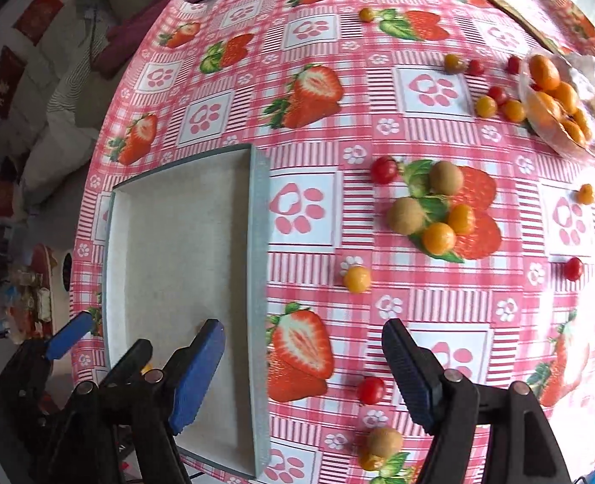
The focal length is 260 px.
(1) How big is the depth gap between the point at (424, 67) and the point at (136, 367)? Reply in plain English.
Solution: Just about 2.6 inches.
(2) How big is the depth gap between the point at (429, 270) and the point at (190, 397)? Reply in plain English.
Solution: Just about 4.1 inches.
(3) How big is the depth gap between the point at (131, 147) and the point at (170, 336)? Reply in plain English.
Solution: Just about 2.8 inches.
